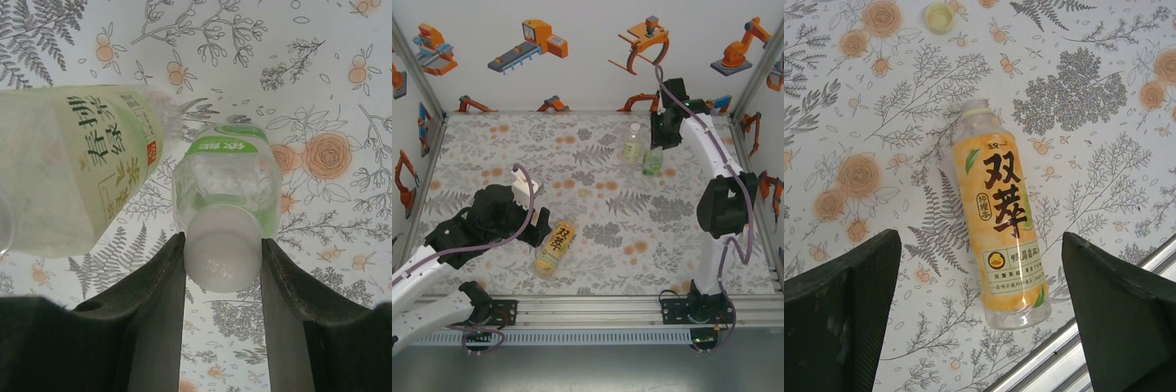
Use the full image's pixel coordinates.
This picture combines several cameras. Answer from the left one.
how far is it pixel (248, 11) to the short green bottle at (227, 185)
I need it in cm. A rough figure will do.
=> roughly 15 cm
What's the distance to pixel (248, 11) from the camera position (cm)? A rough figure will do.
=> It's 25 cm away.
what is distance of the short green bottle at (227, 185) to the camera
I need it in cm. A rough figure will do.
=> 18 cm.
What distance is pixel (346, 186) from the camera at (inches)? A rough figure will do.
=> 11 in from the camera.
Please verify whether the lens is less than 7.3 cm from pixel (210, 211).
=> no
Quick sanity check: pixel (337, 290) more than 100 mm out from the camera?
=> yes
